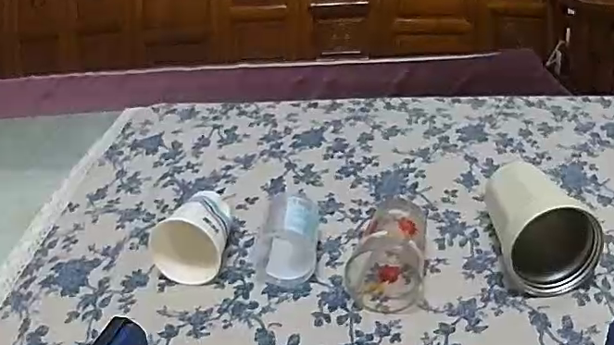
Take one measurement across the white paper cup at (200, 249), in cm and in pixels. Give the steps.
Physical size ~ 7.1 cm
Edge pixels: (172, 212), (219, 273)
Size in pixels = sqrt((219 - 172)**2 + (273 - 212)**2) = 77 px
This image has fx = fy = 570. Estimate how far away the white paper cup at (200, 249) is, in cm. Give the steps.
Depth = focal length * physical size / size in pixels = 570 * 7.1 / 77 = 52.6 cm
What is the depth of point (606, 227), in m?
0.59
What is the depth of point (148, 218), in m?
0.60
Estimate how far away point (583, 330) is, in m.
0.45
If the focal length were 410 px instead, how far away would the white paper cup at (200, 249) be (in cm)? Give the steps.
Depth = focal length * physical size / size in pixels = 410 * 7.1 / 77 = 37.8 cm
